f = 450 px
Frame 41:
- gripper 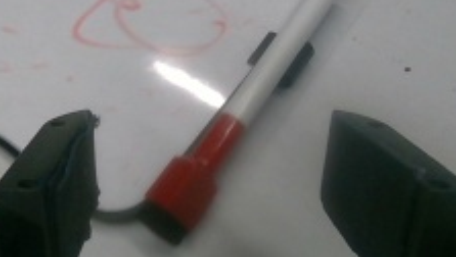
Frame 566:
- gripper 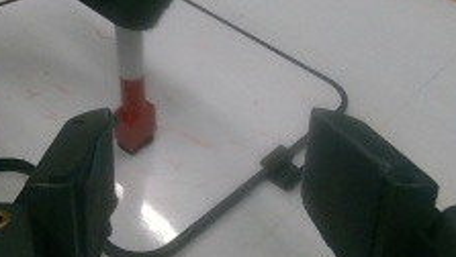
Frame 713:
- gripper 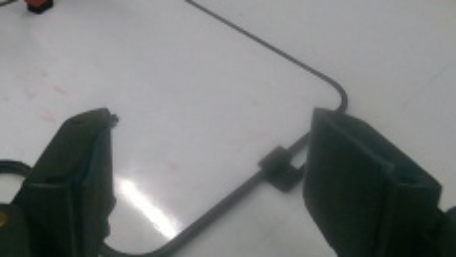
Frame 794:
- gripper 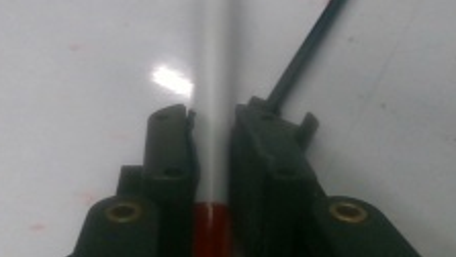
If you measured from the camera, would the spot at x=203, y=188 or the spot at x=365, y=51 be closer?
the spot at x=203, y=188
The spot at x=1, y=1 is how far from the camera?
approximately 15.4 centimetres
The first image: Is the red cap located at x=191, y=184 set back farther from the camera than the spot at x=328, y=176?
yes
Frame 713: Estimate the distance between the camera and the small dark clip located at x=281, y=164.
approximately 20.4 centimetres
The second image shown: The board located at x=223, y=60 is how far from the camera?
approximately 26.1 centimetres
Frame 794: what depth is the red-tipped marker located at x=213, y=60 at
approximately 11.2 centimetres
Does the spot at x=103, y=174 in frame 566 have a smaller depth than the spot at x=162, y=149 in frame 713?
yes
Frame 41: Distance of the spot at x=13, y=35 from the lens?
approximately 18.3 centimetres
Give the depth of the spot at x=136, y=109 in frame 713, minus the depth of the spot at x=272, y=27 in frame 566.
-8.3 centimetres
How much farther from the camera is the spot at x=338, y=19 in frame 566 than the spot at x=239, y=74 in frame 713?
7.0 centimetres
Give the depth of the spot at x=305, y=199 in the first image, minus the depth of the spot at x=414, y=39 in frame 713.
-16.3 centimetres
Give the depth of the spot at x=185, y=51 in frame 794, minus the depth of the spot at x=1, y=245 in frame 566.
6.9 centimetres
